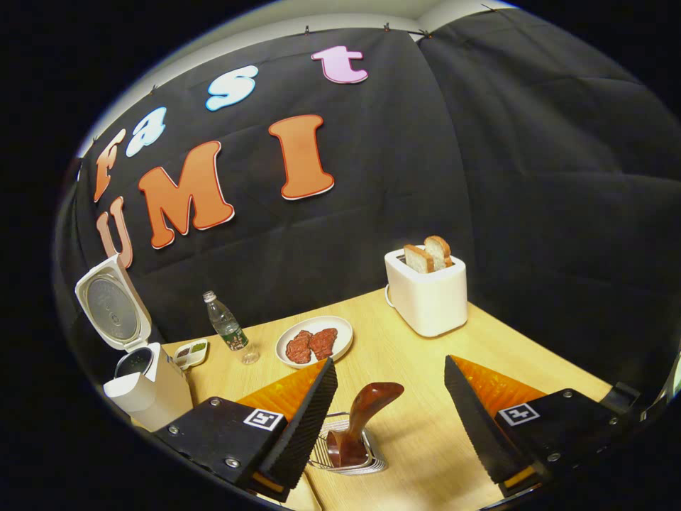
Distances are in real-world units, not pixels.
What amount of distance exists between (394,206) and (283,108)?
0.531 meters

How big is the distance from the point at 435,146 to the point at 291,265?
66.2cm

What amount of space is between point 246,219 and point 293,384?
63.0 centimetres

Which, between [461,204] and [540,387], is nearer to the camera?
[540,387]

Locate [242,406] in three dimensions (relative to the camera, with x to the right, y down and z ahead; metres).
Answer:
(-0.049, 0.075, 0.074)

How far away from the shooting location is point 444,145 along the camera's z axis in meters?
0.660

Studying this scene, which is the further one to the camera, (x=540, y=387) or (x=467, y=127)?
(x=467, y=127)

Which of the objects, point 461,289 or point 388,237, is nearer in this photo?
point 461,289

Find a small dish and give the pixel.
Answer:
[191,351]

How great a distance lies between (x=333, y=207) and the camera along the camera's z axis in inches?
26.72

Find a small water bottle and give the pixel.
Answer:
(226, 330)

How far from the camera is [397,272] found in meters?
0.436

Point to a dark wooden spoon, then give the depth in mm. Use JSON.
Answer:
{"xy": [362, 418], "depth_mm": 133}

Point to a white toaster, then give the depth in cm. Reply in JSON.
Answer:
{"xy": [428, 290], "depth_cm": 36.0}

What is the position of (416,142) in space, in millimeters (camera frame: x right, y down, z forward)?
(233, -437, 648)

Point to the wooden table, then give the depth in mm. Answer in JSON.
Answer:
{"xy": [425, 425], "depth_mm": 209}

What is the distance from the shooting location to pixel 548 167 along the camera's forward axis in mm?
369

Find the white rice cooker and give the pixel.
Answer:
(142, 387)

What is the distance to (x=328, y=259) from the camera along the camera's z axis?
0.717 m

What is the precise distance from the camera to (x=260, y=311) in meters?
0.723

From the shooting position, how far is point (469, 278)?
31.34 inches

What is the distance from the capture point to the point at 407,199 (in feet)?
2.299

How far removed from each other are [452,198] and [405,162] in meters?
0.230
